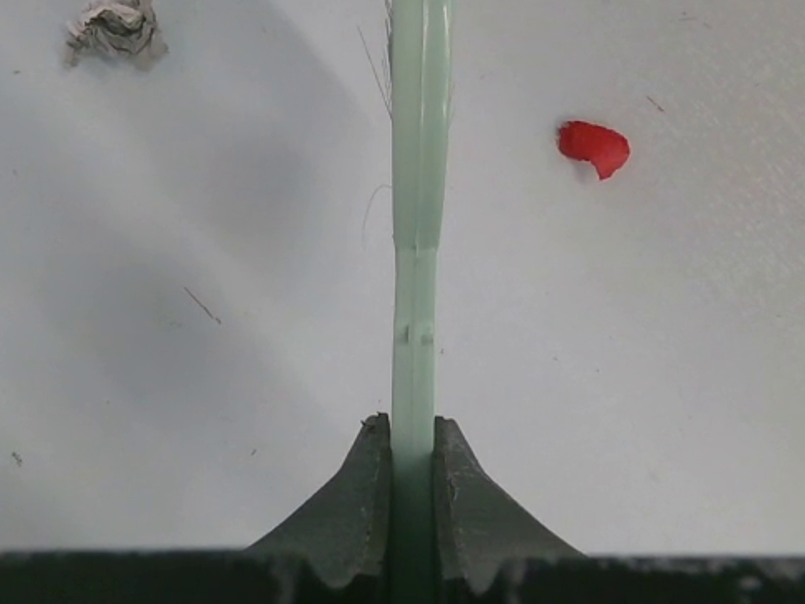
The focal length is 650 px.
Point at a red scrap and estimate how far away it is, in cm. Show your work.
Pixel: (593, 143)
Edge pixels: (563, 126), (623, 164)
Apparent size = √((623 − 563)² + (164 − 126)²) = 71 px
True size ≈ 3.3 cm
Distance from the camera = focal length × true size / apparent size = 650 × 3.3 / 71 = 30.2 cm
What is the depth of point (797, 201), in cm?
29.7
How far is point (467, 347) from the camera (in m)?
0.32
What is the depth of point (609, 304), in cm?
31.2
